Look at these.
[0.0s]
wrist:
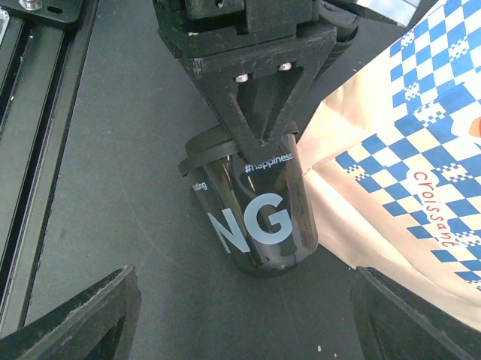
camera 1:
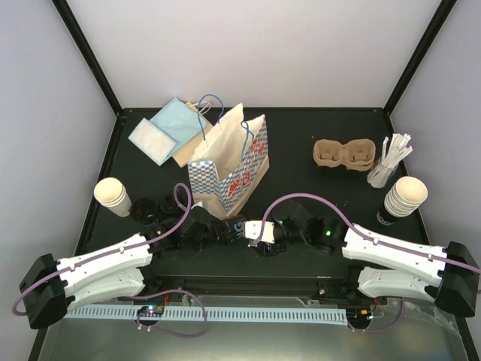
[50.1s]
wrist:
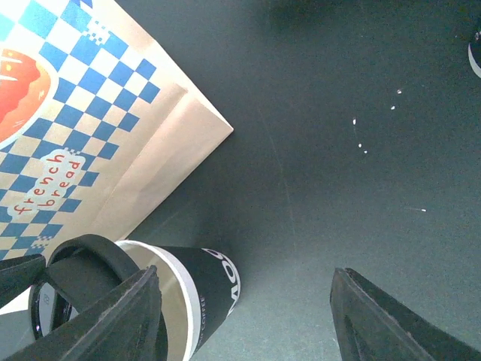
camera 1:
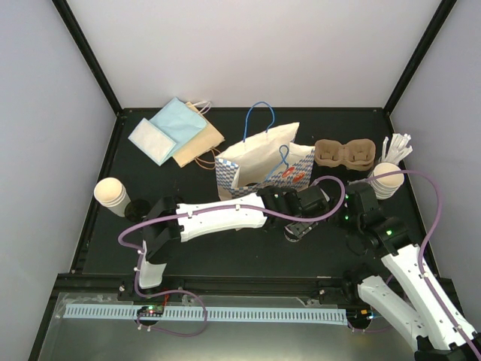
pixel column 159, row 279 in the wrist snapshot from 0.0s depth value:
224 mm.
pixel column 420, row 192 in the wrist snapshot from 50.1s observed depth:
219 mm.
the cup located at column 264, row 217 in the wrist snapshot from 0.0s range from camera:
173 mm.
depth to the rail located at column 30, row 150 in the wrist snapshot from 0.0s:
218 mm.
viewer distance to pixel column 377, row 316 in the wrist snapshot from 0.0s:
77 mm.
